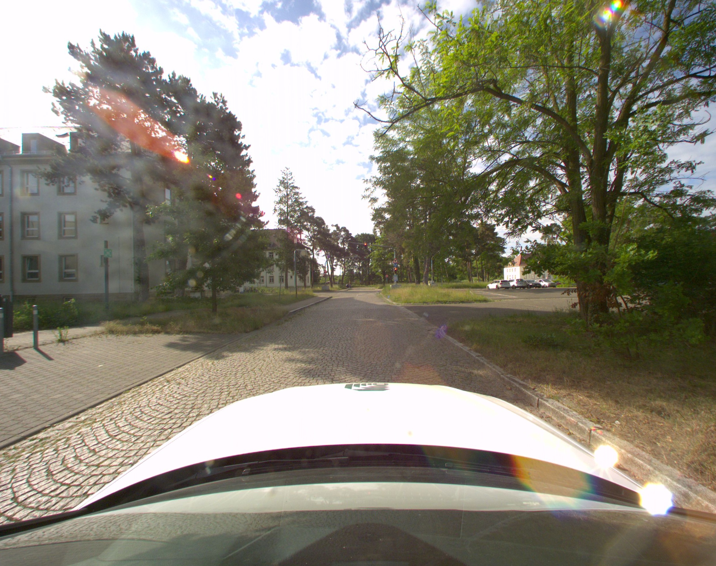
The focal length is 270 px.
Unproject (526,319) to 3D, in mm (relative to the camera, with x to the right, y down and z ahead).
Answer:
(5109, 1184, 8365)

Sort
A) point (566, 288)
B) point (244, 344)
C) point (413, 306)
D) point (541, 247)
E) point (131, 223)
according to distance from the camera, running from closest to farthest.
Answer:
point (566, 288), point (541, 247), point (244, 344), point (413, 306), point (131, 223)

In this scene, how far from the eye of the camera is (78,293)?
21.8 meters

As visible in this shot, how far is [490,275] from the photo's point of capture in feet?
30.1

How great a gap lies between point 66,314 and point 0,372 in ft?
24.2

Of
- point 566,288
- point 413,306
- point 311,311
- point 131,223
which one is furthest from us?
point 131,223

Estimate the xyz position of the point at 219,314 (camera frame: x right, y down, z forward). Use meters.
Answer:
(-6.47, 1.48, 12.06)

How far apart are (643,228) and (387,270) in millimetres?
59393

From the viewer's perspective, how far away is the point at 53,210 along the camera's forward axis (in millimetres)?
21843

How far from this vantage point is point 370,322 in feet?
33.8

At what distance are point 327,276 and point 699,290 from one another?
172ft

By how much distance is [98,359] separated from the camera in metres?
5.96

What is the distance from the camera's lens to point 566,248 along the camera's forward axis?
4.15m

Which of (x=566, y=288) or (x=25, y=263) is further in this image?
(x=25, y=263)

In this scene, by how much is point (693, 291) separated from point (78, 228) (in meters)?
34.6

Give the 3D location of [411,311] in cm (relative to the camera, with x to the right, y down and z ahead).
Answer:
(256, 156, 1414)

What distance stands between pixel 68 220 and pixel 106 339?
23.9 m

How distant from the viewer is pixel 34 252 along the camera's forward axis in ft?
71.7

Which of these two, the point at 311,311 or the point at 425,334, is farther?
the point at 311,311

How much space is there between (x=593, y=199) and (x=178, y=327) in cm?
1233

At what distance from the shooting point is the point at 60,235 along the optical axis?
71.8ft

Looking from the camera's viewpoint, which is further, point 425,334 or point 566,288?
point 425,334

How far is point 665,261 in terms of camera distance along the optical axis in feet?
17.6
